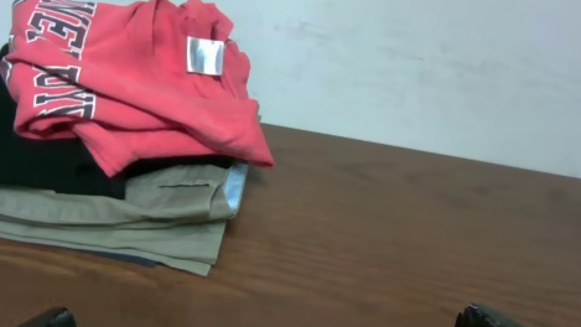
Where along the depth axis is the point at <208, 182>, counting from the camera?
(A) 33.3 cm
(B) 48.9 cm
(C) 15.4 cm
(D) 22.7 cm
Answer: (A)
How far does the point at <179, 164> lie from the point of view of this shot?
(A) 21.6 cm
(B) 35.0 cm
Answer: (B)
The point at <73, 88> further away than the point at <456, 25>?
(A) No
(B) Yes
Answer: (A)
